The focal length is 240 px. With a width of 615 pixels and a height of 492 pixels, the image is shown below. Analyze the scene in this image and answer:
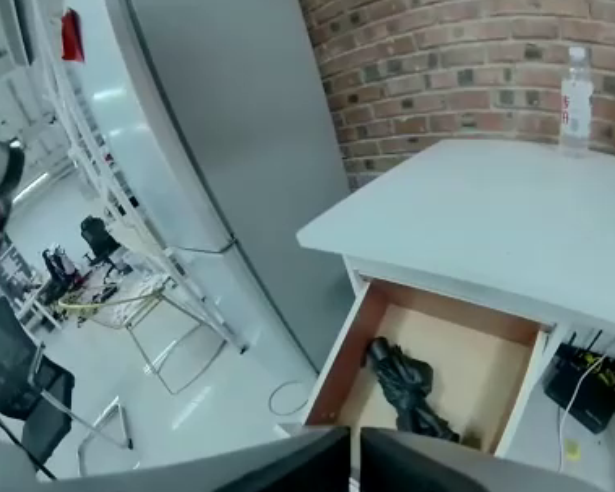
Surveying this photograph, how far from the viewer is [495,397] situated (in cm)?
25.6

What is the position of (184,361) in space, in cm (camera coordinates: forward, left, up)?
(134.0, 76.9, -65.0)

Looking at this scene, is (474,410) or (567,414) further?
(567,414)

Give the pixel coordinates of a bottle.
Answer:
(576, 96)

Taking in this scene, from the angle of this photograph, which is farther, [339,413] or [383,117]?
[383,117]

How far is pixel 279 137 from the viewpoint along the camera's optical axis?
680 mm

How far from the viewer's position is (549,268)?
5.93 inches

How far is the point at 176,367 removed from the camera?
51.86 inches

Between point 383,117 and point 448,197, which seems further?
point 383,117

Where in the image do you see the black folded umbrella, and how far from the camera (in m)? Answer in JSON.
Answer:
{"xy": [409, 387], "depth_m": 0.304}

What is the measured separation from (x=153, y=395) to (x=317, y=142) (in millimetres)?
1536

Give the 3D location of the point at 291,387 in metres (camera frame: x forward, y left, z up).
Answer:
(0.966, 0.091, -0.607)

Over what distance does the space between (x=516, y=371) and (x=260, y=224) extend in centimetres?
64.4

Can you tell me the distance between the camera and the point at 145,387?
1.26 meters

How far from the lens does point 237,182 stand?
0.61 m

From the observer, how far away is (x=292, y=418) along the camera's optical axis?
839mm

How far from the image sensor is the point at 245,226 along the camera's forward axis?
631 millimetres

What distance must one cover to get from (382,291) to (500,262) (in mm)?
266

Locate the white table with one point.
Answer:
(604,237)

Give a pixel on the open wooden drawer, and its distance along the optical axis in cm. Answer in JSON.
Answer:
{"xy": [482, 359], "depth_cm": 30.1}

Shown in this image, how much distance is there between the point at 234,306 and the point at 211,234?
12.72 inches
